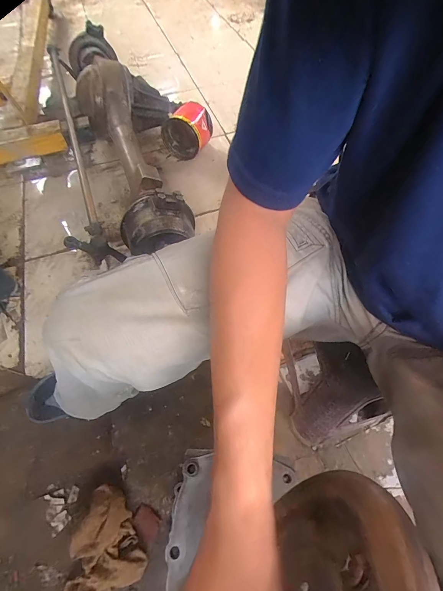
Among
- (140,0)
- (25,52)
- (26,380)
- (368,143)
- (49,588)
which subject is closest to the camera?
(368,143)

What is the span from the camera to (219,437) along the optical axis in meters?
0.211

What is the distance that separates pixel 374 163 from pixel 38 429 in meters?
0.770

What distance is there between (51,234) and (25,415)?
560mm

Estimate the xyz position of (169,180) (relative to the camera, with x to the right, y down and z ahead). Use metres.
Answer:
(-0.197, -0.438, 1.147)

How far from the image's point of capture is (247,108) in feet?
0.765

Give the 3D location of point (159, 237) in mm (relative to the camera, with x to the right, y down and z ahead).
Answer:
(-149, -140, 723)

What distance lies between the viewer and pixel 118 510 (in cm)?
55.0

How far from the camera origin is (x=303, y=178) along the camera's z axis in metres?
0.238

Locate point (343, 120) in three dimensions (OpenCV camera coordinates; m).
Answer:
(0.082, -0.118, 0.202)

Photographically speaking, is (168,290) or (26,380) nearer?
(168,290)

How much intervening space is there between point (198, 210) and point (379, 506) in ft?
3.349

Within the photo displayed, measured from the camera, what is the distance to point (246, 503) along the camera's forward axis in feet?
0.633

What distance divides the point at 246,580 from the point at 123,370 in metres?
0.182

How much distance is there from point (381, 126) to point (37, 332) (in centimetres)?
87.4

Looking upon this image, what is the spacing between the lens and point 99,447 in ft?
2.109

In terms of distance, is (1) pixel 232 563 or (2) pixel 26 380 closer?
(1) pixel 232 563

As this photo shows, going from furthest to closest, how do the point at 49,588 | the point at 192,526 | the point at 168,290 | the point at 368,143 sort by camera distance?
the point at 49,588
the point at 192,526
the point at 168,290
the point at 368,143

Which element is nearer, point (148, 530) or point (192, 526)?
point (192, 526)

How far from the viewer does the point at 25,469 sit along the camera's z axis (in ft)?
2.040

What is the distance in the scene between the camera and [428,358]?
13.28 inches

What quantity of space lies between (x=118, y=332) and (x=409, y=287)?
0.257 meters

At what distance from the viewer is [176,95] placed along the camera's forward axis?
4.767 feet
